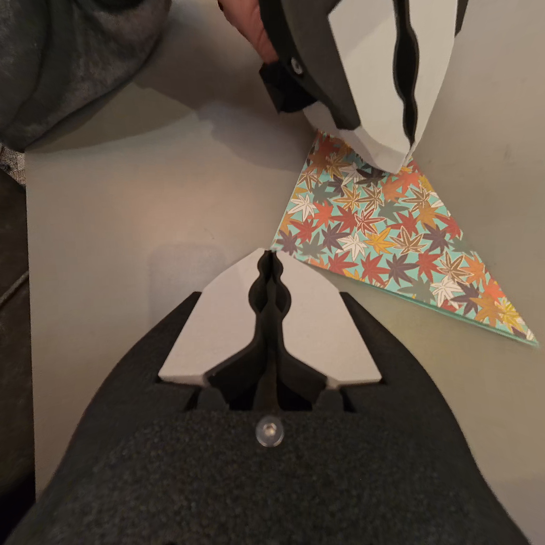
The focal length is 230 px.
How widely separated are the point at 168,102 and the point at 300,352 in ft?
0.662

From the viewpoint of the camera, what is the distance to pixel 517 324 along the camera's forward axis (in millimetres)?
128

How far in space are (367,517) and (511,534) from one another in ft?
0.086

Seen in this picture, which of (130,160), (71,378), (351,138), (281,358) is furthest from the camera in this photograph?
(130,160)

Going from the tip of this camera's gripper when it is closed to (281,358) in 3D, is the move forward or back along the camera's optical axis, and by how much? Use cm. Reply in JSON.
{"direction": "back", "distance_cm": 7.2}

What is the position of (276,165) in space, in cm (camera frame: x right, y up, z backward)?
(0.3, 7.4, -15.7)

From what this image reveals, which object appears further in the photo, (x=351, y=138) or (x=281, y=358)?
(x=351, y=138)

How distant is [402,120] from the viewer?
11.3 cm

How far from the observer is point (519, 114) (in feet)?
0.483

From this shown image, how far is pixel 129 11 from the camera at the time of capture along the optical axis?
0.138 metres

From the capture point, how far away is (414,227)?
5.60 inches

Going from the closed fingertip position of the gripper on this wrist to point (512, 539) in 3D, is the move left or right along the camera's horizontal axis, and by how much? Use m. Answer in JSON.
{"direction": "right", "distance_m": 0.042}

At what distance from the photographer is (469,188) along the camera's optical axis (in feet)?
0.469

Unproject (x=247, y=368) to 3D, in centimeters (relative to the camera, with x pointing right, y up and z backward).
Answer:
(-0.7, -2.9, -6.9)

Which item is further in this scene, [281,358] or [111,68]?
[111,68]

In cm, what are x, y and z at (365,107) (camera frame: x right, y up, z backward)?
(4.1, 7.2, -10.0)

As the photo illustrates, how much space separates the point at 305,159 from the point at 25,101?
0.188 metres

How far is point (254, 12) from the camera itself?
9.2 centimetres

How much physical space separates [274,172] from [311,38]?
0.080 metres

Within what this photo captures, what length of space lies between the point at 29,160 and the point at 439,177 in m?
0.292

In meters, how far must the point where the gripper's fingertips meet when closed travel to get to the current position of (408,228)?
0.087

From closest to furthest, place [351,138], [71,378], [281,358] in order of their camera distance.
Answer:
1. [281,358]
2. [351,138]
3. [71,378]

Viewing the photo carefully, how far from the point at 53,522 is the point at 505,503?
0.190m

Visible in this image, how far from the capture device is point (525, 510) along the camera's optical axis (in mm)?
115

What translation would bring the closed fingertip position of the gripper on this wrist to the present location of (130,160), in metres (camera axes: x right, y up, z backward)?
(-0.102, 0.071, -0.023)

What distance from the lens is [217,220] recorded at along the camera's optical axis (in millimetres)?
154

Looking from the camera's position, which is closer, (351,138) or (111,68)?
(351,138)
